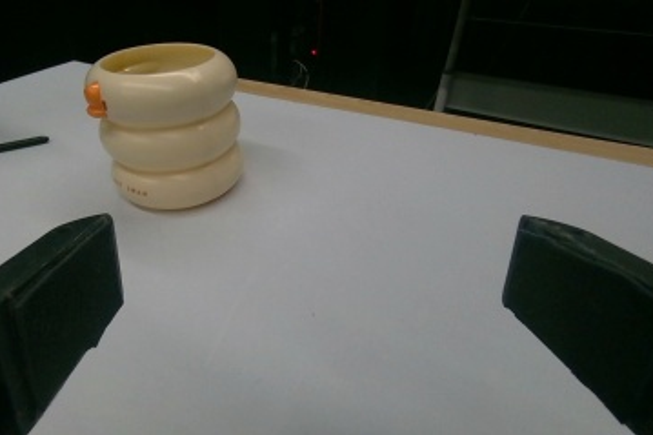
Pushing the cream ribbed pen pot near (x=159, y=86) leftward: does that bring it nearer the image centre? no
In photo terms, if a rope tied to the orange beak-like knob is pulled leftwards, does the orange beak-like knob move away from the centre or toward the centre? away from the centre
